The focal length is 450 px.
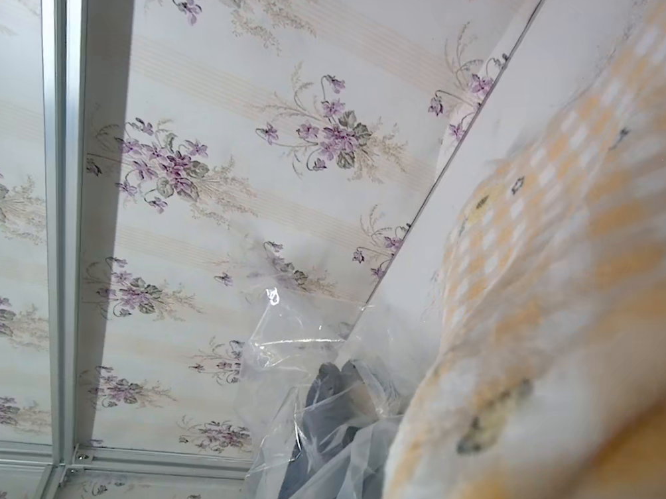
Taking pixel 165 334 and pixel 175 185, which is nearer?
pixel 175 185

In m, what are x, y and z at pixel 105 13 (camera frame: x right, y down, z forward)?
(-0.210, -0.207, 0.480)

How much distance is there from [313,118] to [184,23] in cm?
15.0

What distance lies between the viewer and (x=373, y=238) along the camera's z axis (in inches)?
25.24

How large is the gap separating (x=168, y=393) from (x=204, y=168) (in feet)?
1.485

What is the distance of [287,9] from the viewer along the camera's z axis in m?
0.471

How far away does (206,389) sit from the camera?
0.848m

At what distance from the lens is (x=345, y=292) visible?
704 mm

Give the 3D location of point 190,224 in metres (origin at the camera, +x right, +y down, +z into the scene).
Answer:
(-0.182, -0.027, 0.630)

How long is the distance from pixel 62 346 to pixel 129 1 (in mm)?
459

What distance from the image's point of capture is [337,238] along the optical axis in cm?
64.0

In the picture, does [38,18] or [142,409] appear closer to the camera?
[38,18]

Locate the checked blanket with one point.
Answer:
(659, 231)

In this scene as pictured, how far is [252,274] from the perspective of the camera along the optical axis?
2.236 ft

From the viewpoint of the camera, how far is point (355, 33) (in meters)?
0.482

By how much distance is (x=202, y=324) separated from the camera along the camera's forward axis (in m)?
0.745

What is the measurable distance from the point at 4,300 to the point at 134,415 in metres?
0.295

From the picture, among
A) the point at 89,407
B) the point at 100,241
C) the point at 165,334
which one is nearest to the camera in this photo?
the point at 100,241
